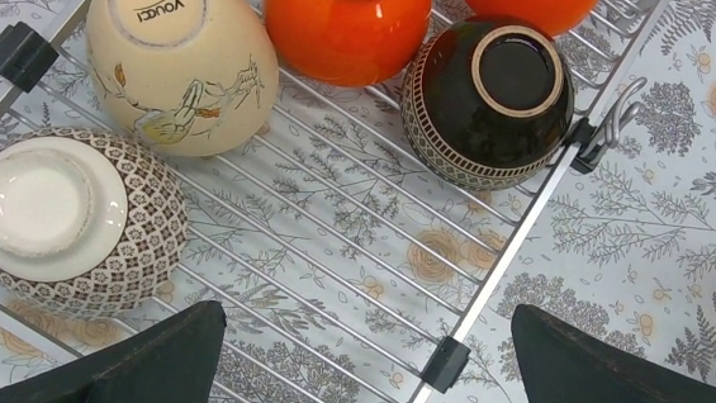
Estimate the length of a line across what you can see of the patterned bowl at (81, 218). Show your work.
Actual size ~ 10.2 cm
Edge pixels: (81, 129), (81, 317)
Size in pixels = 317 - 129 = 188 px
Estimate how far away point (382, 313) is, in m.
0.361
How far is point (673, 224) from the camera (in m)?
0.397
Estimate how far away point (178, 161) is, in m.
0.349
